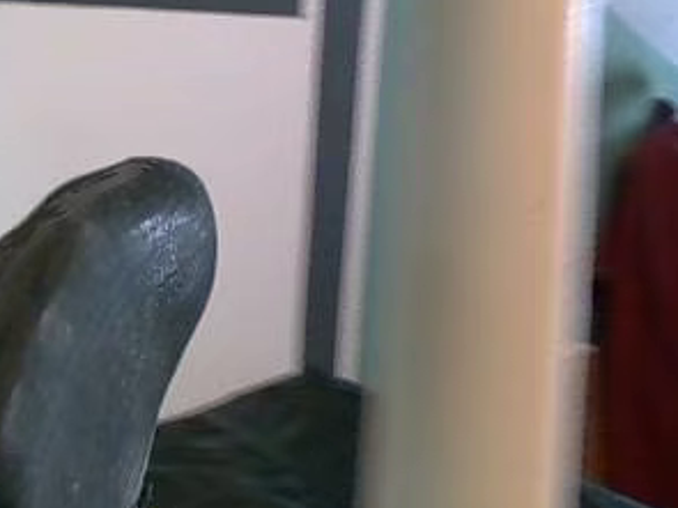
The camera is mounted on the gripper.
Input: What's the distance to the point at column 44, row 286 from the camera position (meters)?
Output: Approximately 0.069 meters.
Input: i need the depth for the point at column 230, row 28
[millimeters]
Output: Roughly 800 millimeters.
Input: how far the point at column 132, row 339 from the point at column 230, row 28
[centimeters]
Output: Close to 75.0 centimeters.
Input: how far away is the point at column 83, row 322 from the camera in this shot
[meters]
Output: The camera is 0.072 meters from the point at column 83, row 322.
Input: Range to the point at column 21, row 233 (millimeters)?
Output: 75 millimeters.
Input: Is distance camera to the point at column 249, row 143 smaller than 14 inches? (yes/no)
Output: no
